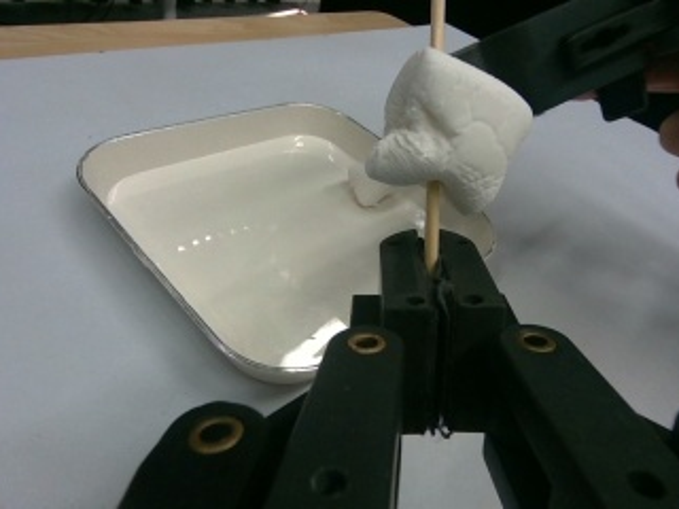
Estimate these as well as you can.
How far is the spot at (247, 412) from where the picture was taken? In mm, please.
Approx. 63 mm
Which object has the greater depth, the spot at (179, 196) or the spot at (247, 338)?
The spot at (179, 196)
Camera-to-spot at (559, 321) range? In mm, please.
Approx. 213 mm
How far away from the viewer does the spot at (450, 484) sit? In mm, please.
Approx. 149 mm
Identify the one closer to the camera: the spot at (525, 47) or the spot at (79, 191).
The spot at (525, 47)
